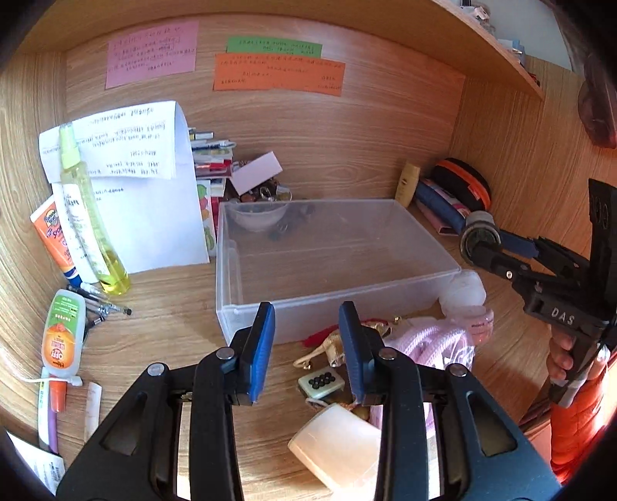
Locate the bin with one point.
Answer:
(335,253)

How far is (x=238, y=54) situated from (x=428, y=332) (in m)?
0.395

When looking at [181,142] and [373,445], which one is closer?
[373,445]

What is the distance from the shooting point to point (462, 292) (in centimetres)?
23.4

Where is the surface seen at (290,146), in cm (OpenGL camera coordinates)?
(-3.0, 17.4, -37.1)

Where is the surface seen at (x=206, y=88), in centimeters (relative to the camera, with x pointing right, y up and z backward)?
(-14.8, 23.6, -26.3)

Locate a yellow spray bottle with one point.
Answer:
[91,219]

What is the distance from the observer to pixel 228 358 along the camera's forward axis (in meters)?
0.073

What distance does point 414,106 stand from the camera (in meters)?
0.384

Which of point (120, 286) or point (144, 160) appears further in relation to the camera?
point (120, 286)

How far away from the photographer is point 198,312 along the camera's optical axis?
0.238 metres

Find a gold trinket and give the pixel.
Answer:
(331, 347)

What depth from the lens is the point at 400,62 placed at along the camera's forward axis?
314 mm

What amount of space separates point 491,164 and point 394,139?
0.225 meters

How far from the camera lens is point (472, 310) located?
217 millimetres

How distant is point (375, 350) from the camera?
8.1 cm

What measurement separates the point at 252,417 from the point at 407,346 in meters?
0.141

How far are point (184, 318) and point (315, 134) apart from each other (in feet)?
1.123

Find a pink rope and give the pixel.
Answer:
(427, 343)

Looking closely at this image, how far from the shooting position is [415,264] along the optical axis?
30.4cm

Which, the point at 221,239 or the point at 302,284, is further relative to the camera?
the point at 302,284
